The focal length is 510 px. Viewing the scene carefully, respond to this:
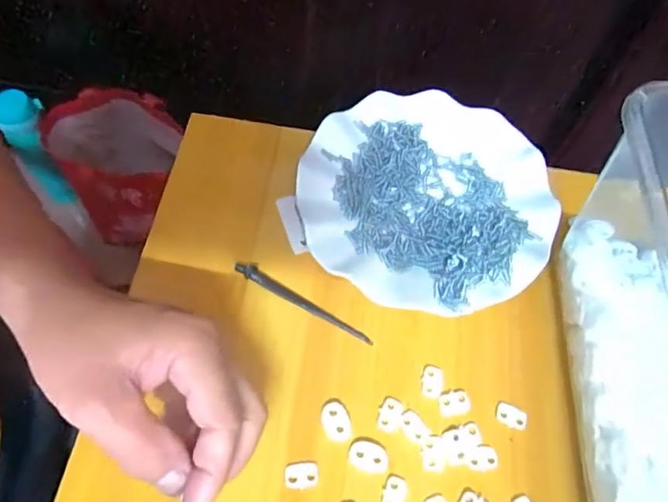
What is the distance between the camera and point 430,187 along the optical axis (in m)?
0.395

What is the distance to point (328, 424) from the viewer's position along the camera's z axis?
12.19 inches

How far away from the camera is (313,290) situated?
353mm

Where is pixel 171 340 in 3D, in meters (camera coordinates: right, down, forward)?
(-0.076, 0.042, 0.240)

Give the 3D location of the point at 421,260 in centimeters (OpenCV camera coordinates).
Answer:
(6.1, 0.7, 35.8)

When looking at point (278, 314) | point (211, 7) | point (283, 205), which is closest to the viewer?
point (278, 314)

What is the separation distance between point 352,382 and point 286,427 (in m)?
0.049

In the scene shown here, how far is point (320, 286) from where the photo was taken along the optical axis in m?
0.355

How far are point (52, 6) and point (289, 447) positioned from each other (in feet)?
2.209

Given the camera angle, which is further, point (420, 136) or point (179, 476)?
point (420, 136)

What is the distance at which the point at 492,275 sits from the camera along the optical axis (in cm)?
34.7

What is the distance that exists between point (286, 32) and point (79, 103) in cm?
33.4

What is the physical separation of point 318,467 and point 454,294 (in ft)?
0.448

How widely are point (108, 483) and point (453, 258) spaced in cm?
25.0

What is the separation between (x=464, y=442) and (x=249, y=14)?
0.604m

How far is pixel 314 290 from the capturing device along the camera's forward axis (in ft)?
1.159

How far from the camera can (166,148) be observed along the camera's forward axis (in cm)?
82.5

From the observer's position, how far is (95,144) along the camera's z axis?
81.2 cm

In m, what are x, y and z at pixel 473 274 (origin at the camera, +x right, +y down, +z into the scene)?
(0.094, 0.016, 0.347)

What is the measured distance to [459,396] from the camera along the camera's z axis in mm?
323

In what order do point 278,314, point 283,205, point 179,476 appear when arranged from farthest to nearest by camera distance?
point 283,205
point 278,314
point 179,476

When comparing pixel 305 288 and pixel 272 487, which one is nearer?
pixel 272 487

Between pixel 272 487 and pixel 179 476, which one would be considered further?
pixel 272 487
